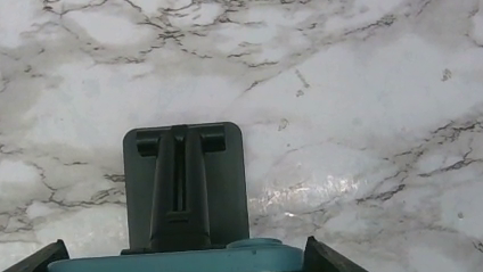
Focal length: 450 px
Straight-line range from the fingertips to the teal-edged phone: 3.7 cm.
For the fingertips to be even with the small black phone stand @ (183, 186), the arm must advance 6.0 cm.
The left/right displacement of the small black phone stand relative to the tool tip is 0.3 cm to the left.
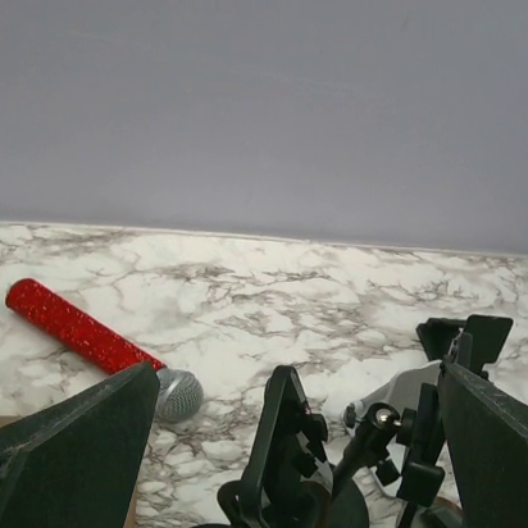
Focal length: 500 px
Straight-line range from the fingertips to the red microphone @ (83, 340): 42.5 cm.
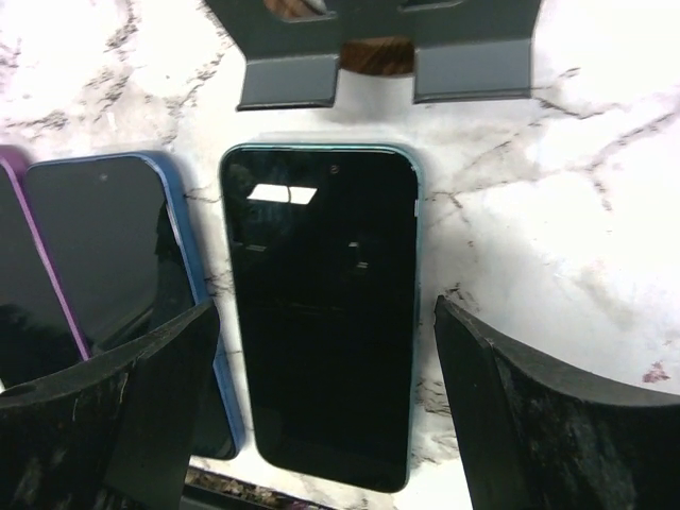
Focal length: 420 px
Straight-line range from the fingertips to the grey phone stand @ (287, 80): 7.9 cm.
